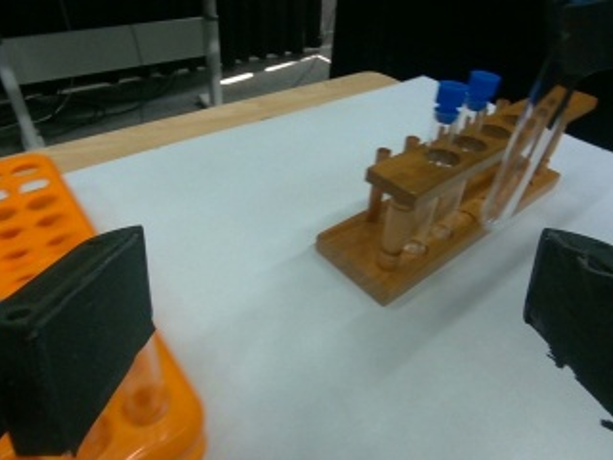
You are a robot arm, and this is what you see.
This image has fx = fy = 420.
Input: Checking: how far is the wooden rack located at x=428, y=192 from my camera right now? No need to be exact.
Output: 22 cm
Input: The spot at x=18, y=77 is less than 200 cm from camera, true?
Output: yes
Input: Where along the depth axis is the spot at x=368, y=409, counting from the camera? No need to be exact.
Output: 21 cm
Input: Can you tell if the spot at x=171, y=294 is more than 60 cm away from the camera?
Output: no
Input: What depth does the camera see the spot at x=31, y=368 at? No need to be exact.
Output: 6 cm
